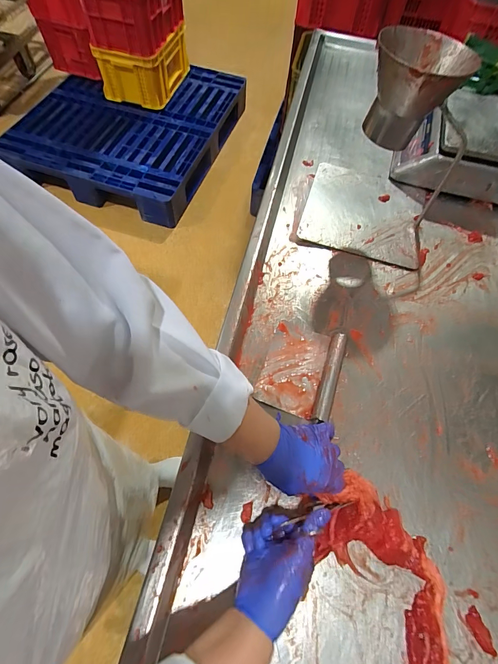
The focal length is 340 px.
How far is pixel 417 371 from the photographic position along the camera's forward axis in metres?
0.56

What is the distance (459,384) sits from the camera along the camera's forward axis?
55.4cm

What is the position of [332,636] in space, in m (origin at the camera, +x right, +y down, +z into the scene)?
(0.101, 0.367, 0.407)

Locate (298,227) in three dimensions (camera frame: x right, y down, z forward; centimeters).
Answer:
(10.1, -21.2, 68.5)

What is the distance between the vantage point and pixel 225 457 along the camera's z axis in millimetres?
481

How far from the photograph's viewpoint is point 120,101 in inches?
76.23

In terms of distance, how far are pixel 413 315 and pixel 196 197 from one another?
1495 mm

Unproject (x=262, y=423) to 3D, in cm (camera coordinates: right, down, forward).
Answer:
(1.6, 10.5, 38.6)

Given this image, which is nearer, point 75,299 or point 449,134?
point 75,299

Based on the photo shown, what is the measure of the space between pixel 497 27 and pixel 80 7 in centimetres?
183.6

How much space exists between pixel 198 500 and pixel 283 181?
2.167ft

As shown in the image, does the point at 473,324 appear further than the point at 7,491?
Yes

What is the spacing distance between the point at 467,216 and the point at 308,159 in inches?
14.98

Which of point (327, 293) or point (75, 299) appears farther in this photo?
point (327, 293)

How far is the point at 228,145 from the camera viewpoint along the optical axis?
6.402 feet

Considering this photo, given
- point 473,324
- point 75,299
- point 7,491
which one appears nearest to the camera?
point 7,491

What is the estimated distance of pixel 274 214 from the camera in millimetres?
719

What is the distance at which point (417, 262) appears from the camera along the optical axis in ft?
2.21

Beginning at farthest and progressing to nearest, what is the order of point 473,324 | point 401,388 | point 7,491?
point 473,324 → point 401,388 → point 7,491

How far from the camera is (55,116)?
213.4 cm

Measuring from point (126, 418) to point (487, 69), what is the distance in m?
1.51

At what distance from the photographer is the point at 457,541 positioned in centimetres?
45.0

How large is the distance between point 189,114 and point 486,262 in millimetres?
1841
